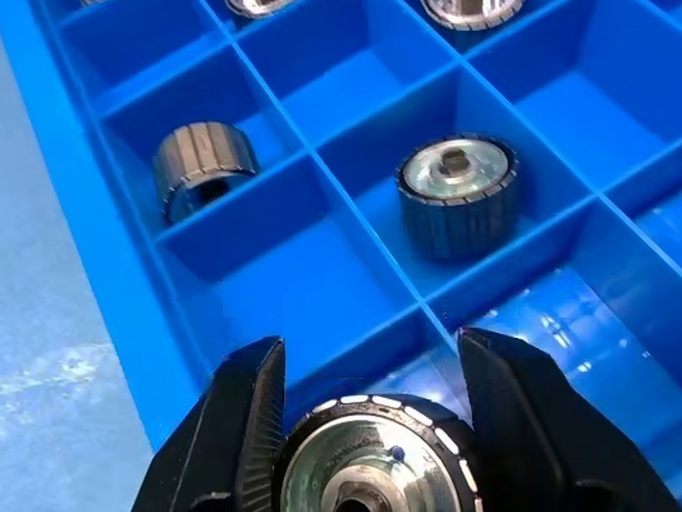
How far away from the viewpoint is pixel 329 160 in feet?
0.510

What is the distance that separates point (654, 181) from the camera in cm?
13.7

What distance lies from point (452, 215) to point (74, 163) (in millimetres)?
105

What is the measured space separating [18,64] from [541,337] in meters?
0.183

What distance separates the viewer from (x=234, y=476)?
0.064 metres

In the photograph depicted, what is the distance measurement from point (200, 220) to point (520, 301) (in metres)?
0.095

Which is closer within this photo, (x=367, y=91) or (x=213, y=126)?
(x=213, y=126)

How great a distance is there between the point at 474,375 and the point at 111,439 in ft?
0.396

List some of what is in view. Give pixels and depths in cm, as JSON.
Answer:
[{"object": "roller", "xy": [367, 506], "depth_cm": 7.9}]

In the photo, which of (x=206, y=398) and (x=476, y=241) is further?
(x=476, y=241)

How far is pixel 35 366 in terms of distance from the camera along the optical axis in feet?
0.563

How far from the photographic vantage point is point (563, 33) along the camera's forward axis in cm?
16.4

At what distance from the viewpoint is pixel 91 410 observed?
0.527ft

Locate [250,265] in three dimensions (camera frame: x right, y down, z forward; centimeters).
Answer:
(-3.0, 0.3, 16.7)

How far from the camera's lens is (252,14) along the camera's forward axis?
194 millimetres

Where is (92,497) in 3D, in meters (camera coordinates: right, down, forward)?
(-0.076, 0.074, 0.148)

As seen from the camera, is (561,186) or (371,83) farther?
(371,83)

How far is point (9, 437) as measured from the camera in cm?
16.1
